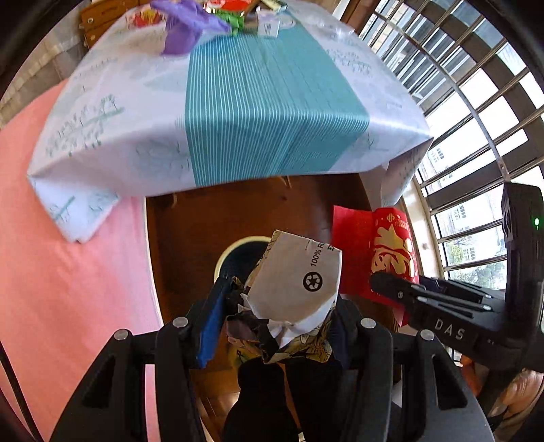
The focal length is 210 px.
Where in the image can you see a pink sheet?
(68,289)

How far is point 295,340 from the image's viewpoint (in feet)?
0.28

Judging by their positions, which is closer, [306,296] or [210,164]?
[306,296]

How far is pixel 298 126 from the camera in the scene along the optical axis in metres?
0.22

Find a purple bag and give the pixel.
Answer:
[187, 27]

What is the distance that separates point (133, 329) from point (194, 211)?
590 millimetres

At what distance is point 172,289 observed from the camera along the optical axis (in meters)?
0.73

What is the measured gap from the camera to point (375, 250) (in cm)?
16.9

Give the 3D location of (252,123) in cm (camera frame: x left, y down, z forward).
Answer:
(2.0, -11.4, 20.3)

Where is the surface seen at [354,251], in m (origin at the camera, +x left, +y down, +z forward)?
(-0.078, 0.020, 0.186)

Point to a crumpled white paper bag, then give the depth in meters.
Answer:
(299,275), 0.103 meters

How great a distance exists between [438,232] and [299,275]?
2.790 feet

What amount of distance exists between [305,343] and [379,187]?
87.6cm

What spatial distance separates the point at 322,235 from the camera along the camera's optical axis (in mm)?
913

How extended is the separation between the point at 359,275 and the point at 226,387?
0.81 m

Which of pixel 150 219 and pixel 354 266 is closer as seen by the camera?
pixel 354 266

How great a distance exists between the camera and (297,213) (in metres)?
0.91

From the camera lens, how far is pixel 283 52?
238 mm

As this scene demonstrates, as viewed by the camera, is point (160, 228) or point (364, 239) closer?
point (364, 239)

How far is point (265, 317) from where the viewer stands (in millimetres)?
91
